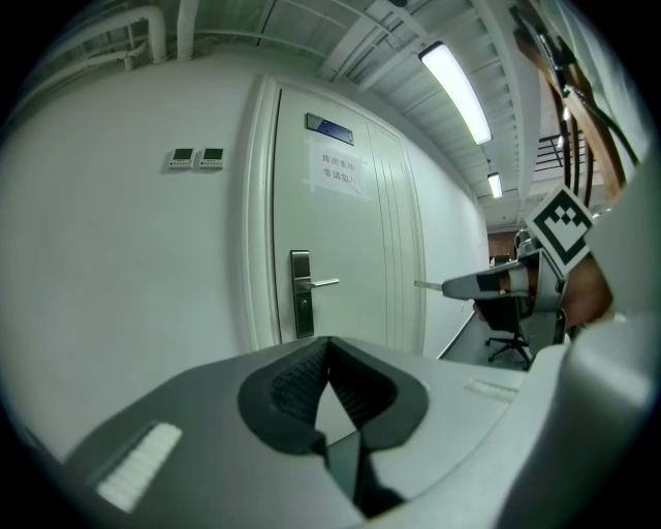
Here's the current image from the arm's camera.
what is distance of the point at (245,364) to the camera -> Roughly 67 millimeters from the viewpoint.
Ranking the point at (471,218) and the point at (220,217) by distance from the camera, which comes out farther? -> The point at (471,218) is further away.
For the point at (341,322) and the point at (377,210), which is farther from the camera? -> My answer is the point at (377,210).
